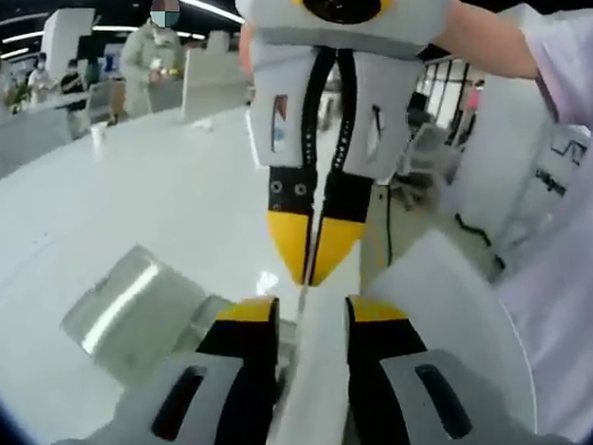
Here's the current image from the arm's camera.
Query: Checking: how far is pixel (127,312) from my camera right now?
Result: 209 mm
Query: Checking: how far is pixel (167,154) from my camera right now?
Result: 696 mm
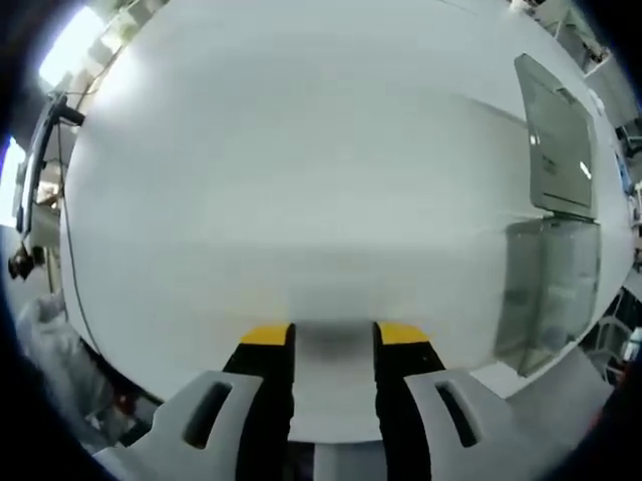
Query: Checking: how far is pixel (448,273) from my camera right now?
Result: 124 mm
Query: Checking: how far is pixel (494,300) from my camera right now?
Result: 122 mm
